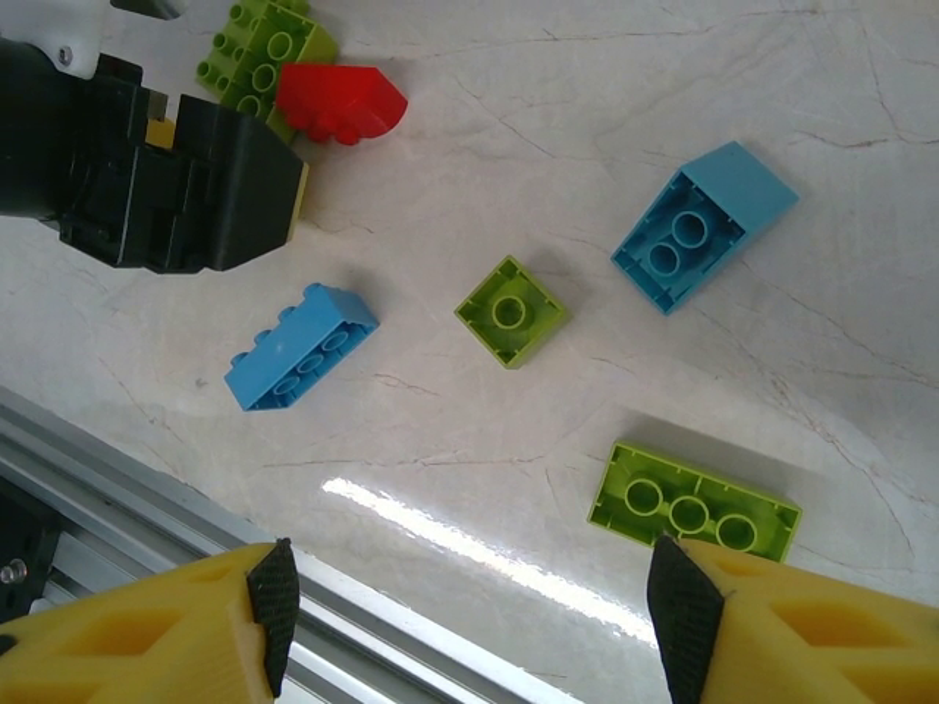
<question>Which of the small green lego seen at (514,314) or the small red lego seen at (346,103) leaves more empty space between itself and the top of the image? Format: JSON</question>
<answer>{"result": "the small green lego"}</answer>
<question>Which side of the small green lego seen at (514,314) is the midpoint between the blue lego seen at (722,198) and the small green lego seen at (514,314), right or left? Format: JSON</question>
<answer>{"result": "right"}</answer>
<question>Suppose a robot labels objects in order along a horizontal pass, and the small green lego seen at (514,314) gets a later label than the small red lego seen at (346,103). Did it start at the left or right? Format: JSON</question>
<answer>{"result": "left"}</answer>
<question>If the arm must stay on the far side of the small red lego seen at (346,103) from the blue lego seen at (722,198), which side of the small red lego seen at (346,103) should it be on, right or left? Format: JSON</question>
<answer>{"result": "left"}</answer>
